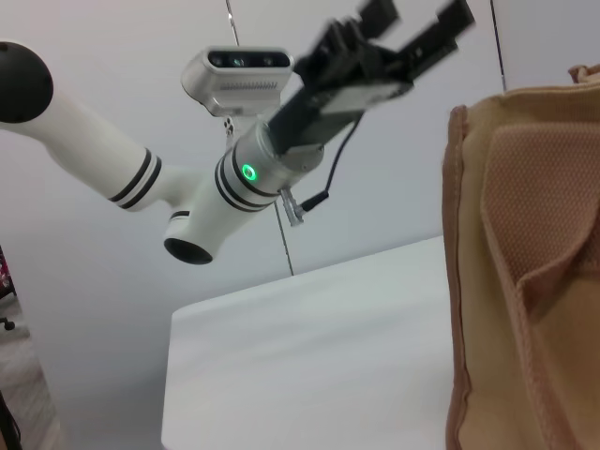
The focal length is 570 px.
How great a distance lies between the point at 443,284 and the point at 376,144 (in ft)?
0.953

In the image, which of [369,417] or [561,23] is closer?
[369,417]

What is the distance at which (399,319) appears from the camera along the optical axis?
618 millimetres

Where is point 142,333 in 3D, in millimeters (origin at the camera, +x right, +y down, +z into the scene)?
(-244, 160, 852)

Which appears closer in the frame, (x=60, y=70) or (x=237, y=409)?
(x=237, y=409)

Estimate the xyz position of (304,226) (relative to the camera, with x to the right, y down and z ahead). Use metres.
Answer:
(-0.003, 0.000, 0.890)

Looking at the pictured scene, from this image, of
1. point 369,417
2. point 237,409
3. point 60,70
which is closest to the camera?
point 369,417

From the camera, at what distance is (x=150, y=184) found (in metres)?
0.575

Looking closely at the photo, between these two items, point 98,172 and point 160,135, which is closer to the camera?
point 98,172

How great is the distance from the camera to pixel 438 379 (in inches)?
18.79

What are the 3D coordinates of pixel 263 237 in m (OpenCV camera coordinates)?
(-0.066, 0.017, 0.876)

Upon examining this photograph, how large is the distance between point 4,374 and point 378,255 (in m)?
2.980

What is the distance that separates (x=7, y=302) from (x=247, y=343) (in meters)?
5.072

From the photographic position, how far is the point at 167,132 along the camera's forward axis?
0.826 meters

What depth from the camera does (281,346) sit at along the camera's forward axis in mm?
613

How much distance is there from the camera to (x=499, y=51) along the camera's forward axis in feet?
3.027

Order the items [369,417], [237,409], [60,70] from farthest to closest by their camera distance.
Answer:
[60,70]
[237,409]
[369,417]

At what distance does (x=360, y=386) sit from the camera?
49.4 centimetres

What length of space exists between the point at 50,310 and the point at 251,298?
0.290 metres

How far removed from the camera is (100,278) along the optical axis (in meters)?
0.830

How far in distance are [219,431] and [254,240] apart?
0.429 meters

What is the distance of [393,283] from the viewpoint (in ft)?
2.424

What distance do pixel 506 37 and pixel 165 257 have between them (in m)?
0.632
